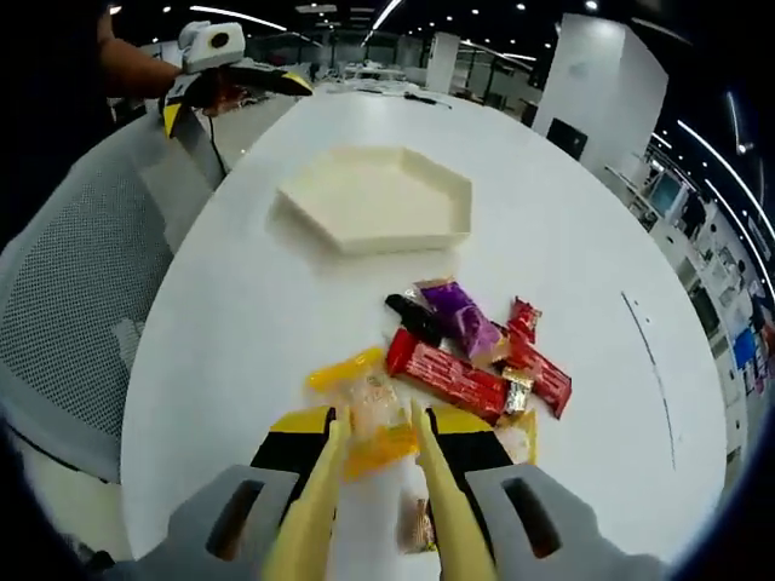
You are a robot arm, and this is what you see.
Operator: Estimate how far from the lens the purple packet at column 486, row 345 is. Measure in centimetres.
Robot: about 15.7 centimetres
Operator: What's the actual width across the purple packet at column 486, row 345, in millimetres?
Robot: about 26 millimetres
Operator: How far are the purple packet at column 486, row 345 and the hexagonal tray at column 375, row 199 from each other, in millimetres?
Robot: about 202 millimetres
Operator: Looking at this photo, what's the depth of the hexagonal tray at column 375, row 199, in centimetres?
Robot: about 27.8 centimetres
